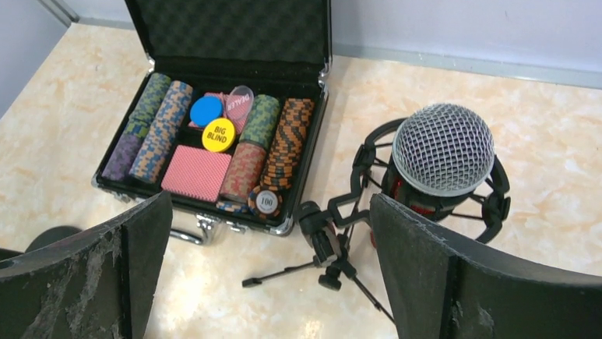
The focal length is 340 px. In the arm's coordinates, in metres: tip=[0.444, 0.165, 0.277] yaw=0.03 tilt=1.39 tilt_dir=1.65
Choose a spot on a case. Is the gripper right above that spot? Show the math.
Case: at (232, 21)
Where the gripper would land: (327, 276)
Offset right in the picture ≈ -0.098 m
Offset up in the picture ≈ 0.325 m
Picture right, in the arm's axes = (cos(yaw), sin(yaw)) = (cos(0.03), sin(0.03)) = (1.000, 0.030)
Picture up, in the arm's axes = (-sin(yaw), cos(yaw)) = (-0.030, 1.000)
Move = offset right × picture right + offset up × picture up = -0.098 × (1.000, 0.030) + 0.325 × (-0.030, 1.000) = (-0.108, 0.322) m
Goal = tip + move = (0.444, 0.165) + (-0.108, 0.322) = (0.336, 0.487) m
Distance to move = √((-0.108)² + 0.322²) = 0.340 m
Lined up (within 0.02 m)? 0.340 ≥ 0.02, so no
